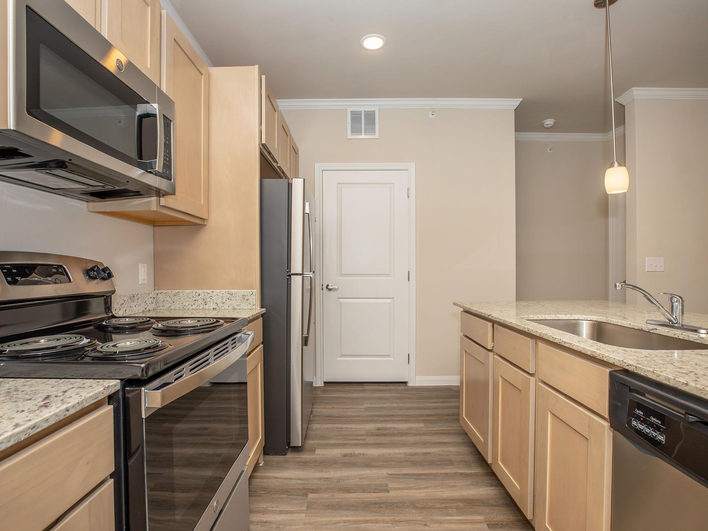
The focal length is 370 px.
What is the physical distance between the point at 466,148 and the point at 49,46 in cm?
325

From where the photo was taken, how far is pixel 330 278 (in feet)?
11.5

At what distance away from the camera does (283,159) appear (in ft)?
9.23

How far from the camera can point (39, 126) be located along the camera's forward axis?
88 cm

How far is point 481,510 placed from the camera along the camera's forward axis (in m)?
1.73

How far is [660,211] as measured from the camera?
3.26m

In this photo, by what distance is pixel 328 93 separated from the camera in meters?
3.31

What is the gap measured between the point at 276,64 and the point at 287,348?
2.16 meters

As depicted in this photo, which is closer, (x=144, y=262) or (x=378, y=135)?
(x=144, y=262)

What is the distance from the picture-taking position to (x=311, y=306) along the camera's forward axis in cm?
251

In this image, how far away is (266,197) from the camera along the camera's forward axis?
215cm

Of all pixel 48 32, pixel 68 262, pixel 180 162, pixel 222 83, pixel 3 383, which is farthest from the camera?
pixel 222 83

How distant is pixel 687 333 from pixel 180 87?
7.72 ft

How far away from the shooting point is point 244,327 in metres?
1.74

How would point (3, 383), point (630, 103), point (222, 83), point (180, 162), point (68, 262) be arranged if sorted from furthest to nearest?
point (630, 103), point (222, 83), point (180, 162), point (68, 262), point (3, 383)

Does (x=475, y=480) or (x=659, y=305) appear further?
(x=475, y=480)

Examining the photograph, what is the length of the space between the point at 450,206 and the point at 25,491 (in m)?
3.41

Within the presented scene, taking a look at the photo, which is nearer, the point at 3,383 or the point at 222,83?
the point at 3,383

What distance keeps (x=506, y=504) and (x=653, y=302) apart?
1133 millimetres

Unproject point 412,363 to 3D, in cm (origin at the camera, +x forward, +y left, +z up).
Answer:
(349, -55, -92)

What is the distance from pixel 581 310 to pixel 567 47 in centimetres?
192

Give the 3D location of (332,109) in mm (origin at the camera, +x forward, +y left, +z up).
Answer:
(3494, 209, 1481)

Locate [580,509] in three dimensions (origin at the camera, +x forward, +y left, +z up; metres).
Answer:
(1.17, -0.71, -0.77)
